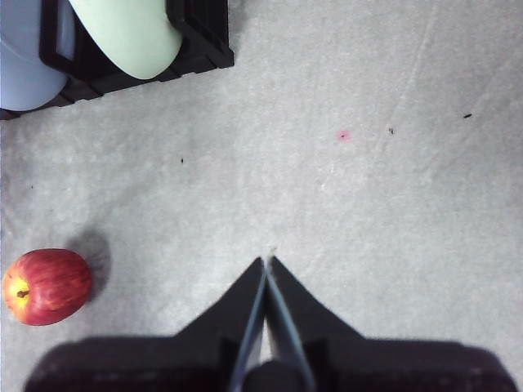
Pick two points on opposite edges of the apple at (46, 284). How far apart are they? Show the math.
True span ≈ 7.0 cm
Edges: (46, 249), (46, 324)
Span in pixels = 324 − 249 = 75 px
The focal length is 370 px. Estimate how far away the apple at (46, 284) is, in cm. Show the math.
Distance from the camera = focal length × true span / span in pixels = 370 × 7.0 / 75 = 34.5 cm
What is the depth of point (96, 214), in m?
0.402
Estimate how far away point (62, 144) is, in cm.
43.4
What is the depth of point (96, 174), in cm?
40.7
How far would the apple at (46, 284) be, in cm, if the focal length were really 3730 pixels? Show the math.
Distance from the camera = focal length × true span / span in pixels = 3730 × 7.0 / 75 = 348.1 cm
